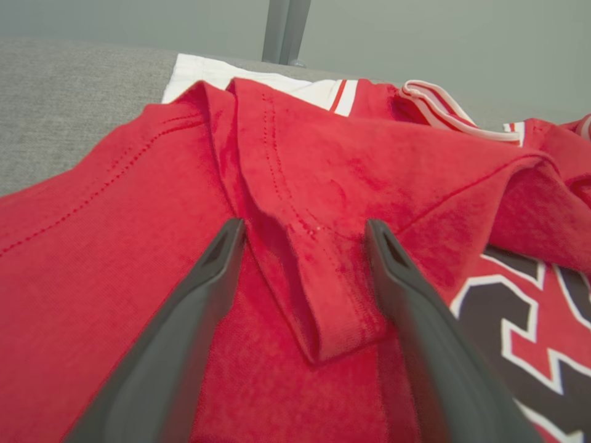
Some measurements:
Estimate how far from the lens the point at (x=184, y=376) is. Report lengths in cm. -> 6.4 cm
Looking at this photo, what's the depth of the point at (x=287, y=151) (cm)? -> 12.3 cm
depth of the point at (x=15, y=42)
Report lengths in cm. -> 18.2 cm
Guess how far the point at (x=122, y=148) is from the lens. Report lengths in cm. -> 12.0 cm
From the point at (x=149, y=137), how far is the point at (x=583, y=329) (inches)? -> 7.1 in
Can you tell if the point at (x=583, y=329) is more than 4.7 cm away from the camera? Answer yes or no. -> yes
